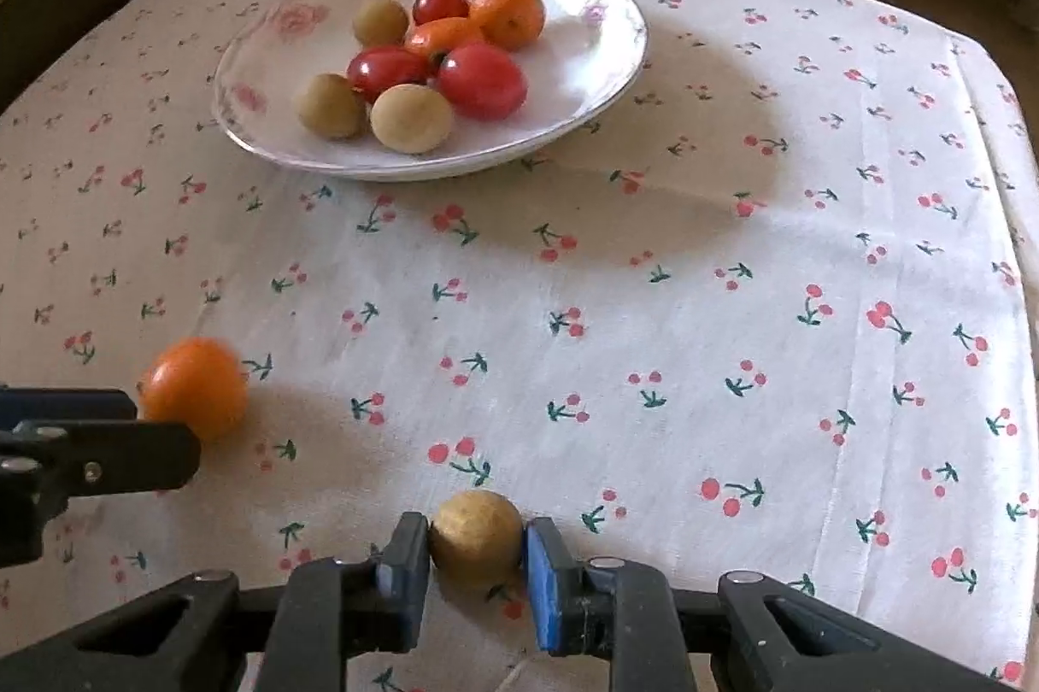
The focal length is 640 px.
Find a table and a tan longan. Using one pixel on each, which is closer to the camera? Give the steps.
Table: pixel (724, 269), depth ≈ 20.8 cm
Tan longan: pixel (478, 538), depth ≈ 13.7 cm
Compare the depths: 13.7 < 20.8
Answer: tan longan
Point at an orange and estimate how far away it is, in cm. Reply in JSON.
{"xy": [196, 389], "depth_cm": 17.6}
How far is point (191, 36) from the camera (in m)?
0.320
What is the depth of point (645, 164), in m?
0.234
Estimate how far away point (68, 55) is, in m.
0.332
